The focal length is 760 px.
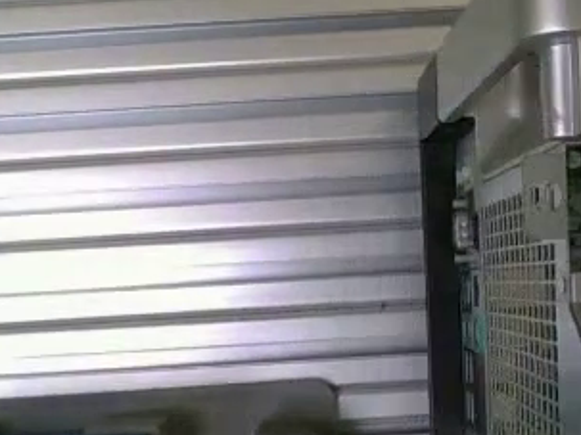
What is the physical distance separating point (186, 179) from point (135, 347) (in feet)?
0.280

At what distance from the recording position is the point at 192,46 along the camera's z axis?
37.4 cm

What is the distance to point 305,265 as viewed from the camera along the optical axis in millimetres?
365

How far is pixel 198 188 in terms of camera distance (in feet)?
1.207

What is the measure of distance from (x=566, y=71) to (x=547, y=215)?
0.043 metres

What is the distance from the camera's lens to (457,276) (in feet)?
1.128

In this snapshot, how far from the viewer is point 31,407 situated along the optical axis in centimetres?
35.8

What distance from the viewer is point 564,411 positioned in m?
0.217

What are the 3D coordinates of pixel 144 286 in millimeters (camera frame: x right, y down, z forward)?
(-71, 34, 364)

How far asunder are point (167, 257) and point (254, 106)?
84mm

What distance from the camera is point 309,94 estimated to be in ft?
1.218

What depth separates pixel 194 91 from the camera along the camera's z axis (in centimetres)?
37.2

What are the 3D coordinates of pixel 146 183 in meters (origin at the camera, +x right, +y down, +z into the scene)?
(-0.069, -0.016, 0.369)

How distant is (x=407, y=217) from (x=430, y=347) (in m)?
0.064

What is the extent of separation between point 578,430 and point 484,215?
112 mm

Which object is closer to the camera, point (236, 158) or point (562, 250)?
point (562, 250)

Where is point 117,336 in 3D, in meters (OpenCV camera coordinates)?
(-0.084, 0.058, 0.362)

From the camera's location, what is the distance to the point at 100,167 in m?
0.370

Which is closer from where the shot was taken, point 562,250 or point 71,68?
point 562,250

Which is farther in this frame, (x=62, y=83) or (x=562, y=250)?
(x=62, y=83)

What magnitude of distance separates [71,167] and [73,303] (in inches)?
2.60
